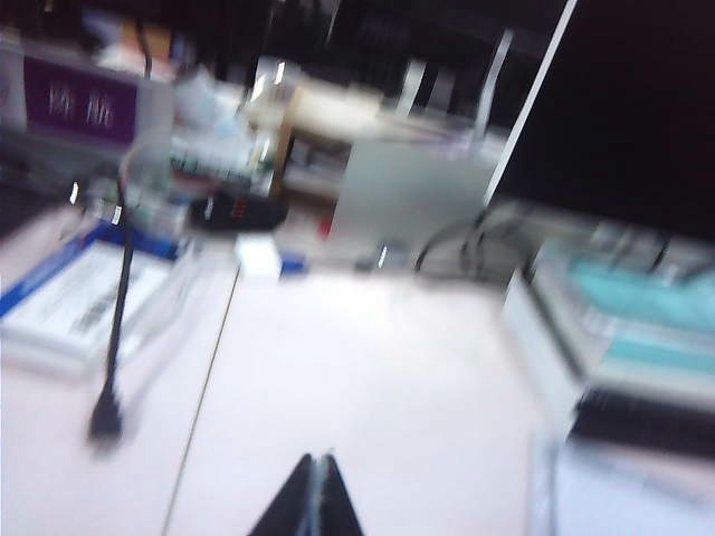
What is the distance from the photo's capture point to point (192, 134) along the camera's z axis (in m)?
0.620

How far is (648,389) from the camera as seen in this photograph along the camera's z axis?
0.477 meters

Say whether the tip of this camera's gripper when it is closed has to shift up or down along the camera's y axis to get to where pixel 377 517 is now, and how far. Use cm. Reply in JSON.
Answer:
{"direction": "down", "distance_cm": 13.3}

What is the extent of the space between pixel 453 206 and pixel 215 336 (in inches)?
12.63

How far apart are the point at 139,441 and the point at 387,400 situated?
0.199 m

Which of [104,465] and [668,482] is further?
[668,482]

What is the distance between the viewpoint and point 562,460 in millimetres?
444

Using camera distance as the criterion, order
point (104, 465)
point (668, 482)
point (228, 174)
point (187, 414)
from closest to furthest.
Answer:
point (104, 465), point (187, 414), point (668, 482), point (228, 174)

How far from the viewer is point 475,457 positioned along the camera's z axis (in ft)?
1.375

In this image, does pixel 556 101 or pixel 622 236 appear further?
pixel 622 236

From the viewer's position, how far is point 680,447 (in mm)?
475

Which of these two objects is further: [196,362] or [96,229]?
[96,229]

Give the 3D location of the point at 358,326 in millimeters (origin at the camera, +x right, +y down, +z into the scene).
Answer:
(-9, 59, 521)

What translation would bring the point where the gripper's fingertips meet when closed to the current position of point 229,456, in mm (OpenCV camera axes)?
(-87, 93, 263)

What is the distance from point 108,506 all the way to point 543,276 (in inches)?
18.45

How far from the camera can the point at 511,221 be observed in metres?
0.610

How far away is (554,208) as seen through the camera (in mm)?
441

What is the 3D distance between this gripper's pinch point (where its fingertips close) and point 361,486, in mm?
297

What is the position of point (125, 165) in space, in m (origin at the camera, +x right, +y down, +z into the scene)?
(-0.257, -0.111, 0.544)

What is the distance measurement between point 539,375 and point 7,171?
1.961 feet

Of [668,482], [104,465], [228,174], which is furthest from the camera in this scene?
[228,174]

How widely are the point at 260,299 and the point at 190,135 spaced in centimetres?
24.3

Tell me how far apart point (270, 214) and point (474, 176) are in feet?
0.798

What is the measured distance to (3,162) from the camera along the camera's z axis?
21.35 inches

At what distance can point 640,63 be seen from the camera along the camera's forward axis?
0.378 meters

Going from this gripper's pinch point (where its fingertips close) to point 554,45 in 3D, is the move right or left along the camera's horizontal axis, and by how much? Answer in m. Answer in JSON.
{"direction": "right", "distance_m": 0.146}

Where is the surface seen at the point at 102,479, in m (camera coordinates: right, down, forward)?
(-0.166, 0.132, 0.319)
